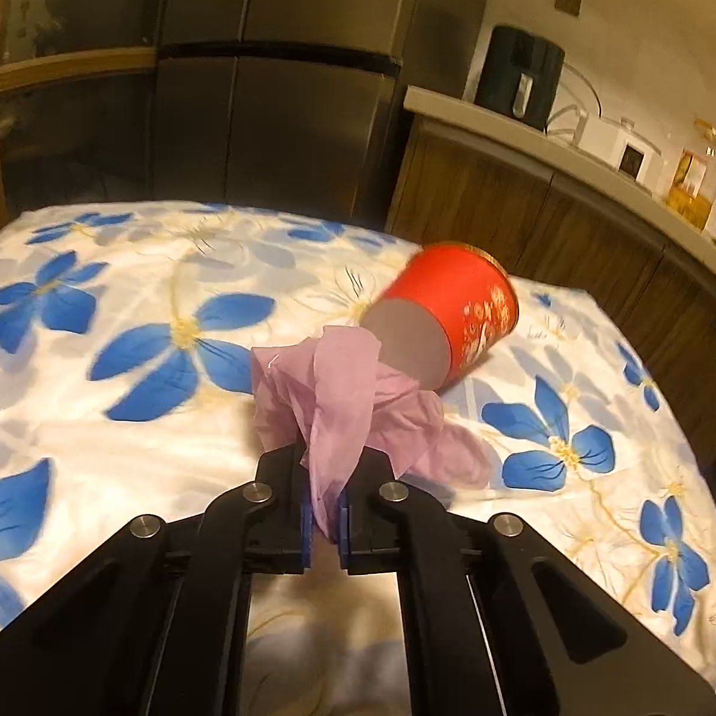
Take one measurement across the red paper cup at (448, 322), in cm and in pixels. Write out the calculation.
Real span ≈ 5.9 cm
Opposite edges: (403, 270), (479, 357)
Apparent span = sqrt((479 - 403)^2 + (357 - 270)^2) = 116 px
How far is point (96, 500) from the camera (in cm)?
10.6
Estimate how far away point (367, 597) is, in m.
0.104
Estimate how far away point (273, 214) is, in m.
0.344
